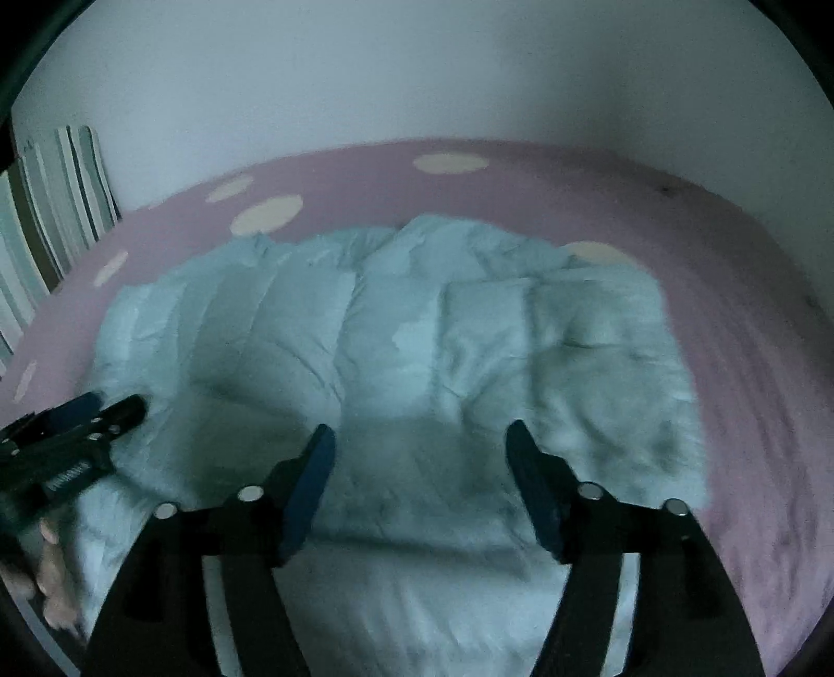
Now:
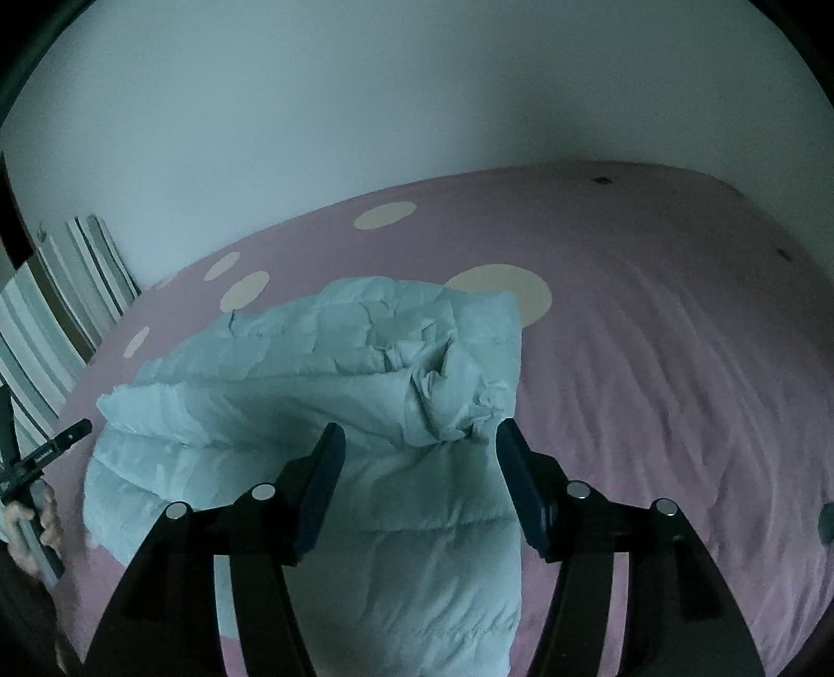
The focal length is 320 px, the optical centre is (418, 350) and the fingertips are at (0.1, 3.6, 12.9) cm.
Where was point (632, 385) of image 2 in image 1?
[743, 392]
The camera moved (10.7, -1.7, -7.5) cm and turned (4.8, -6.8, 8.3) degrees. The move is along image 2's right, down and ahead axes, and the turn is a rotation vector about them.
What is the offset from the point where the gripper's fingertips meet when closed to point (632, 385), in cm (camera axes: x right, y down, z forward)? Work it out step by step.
Match in image 1: (743, 392)
Lens distortion: too large to triangulate
Depth by eye ≈ 18.1 cm
Right of the camera ≈ 14.5 cm
Down from the camera ≈ 2.4 cm
From the fingertips = (right, down, depth) − fingertips = (14.5, 2.4, 18.1) − (0.1, 3.6, 12.9) = (14.4, -1.2, 5.2) cm
Would the fingertips close on that exact spot? no
